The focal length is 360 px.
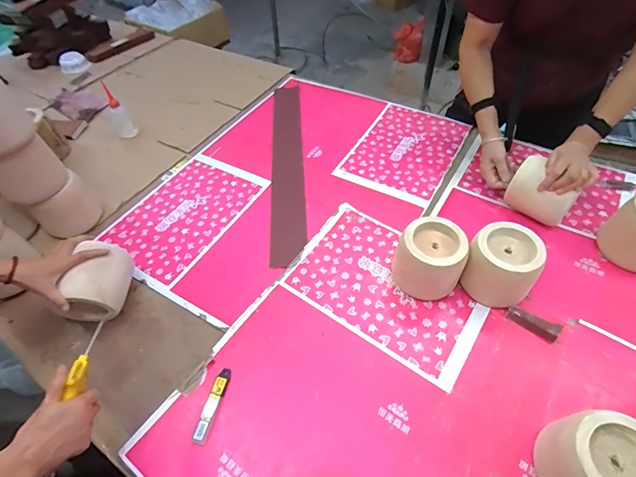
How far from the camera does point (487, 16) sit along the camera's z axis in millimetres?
829

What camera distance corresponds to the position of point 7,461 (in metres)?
0.43

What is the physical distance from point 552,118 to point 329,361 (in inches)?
37.70

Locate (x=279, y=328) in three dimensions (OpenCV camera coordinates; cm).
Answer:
(-7.9, 18.6, 74.4)

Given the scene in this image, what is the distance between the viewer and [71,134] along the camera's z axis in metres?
1.22

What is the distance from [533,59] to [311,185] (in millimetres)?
621

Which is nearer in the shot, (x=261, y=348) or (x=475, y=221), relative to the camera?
(x=261, y=348)

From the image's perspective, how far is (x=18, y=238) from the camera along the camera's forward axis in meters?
0.82

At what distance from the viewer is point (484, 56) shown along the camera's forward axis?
34.72 inches

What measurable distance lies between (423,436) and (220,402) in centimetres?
36.2

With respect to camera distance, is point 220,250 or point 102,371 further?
point 220,250

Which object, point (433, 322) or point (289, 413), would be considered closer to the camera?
point (289, 413)

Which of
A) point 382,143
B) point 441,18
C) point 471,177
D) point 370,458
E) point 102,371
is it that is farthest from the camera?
point 441,18

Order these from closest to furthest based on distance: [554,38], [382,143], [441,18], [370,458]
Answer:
[370,458], [554,38], [382,143], [441,18]

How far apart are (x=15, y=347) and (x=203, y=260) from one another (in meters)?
0.42

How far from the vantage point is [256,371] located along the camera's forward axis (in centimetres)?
69.3

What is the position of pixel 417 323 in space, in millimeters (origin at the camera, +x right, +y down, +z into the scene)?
(205, 174, 742)

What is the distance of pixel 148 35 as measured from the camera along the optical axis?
1835mm

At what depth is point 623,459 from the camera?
0.49m

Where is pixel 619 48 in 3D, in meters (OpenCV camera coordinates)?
(0.650, -0.409, 0.780)

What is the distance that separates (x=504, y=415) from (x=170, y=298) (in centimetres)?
70.1

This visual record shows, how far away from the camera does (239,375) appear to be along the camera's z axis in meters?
0.69

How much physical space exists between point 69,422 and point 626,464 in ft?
2.47
